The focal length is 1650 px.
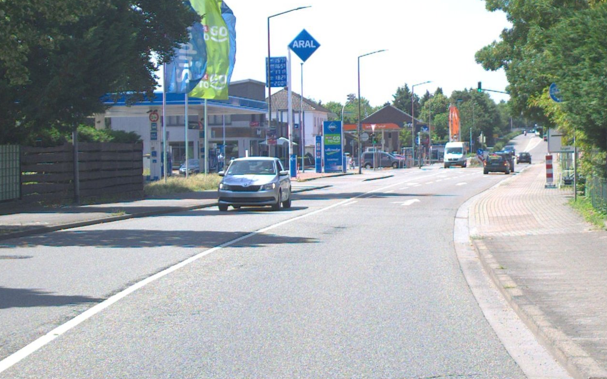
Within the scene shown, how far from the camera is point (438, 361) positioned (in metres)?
12.0

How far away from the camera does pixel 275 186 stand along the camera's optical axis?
1750 inches

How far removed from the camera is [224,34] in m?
72.2

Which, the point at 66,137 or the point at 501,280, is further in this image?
the point at 66,137

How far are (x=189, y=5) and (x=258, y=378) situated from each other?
48172 mm

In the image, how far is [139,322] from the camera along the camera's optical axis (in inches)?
565

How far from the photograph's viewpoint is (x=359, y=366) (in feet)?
38.0

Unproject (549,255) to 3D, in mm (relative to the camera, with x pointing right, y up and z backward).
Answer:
(3456, -927, -23123)

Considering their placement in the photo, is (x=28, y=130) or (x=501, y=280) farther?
(x=28, y=130)

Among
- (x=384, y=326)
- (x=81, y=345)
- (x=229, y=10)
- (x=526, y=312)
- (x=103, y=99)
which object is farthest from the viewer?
(x=229, y=10)

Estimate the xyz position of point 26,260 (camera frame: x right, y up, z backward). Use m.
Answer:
(-3.79, -0.96, -22.53)

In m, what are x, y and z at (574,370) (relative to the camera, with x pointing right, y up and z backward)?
(1.92, -1.28, -11.68)

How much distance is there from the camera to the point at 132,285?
18.4 m

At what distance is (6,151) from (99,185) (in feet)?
29.4

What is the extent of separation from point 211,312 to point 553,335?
3.57m

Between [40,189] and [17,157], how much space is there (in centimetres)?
218

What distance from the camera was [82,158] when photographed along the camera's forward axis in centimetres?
5055

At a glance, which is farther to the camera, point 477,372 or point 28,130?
point 28,130

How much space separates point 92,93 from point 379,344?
3109 centimetres

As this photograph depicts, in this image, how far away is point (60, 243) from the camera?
26295 millimetres

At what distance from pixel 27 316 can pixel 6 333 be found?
4.45 feet

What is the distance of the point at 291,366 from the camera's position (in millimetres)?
11508

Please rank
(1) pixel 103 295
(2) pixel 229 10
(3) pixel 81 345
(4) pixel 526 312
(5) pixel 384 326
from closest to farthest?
(3) pixel 81 345
(5) pixel 384 326
(4) pixel 526 312
(1) pixel 103 295
(2) pixel 229 10
